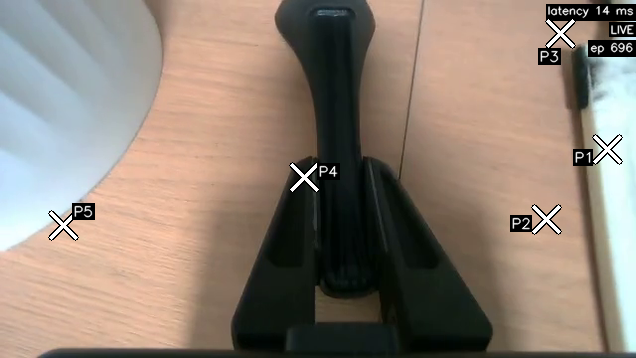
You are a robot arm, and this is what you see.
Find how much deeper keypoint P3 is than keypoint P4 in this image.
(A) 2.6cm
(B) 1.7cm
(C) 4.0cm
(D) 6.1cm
(C)
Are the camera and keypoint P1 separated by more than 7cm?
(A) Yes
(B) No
(A)
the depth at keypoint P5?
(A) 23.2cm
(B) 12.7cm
(B)
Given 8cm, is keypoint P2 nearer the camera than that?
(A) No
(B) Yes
(A)
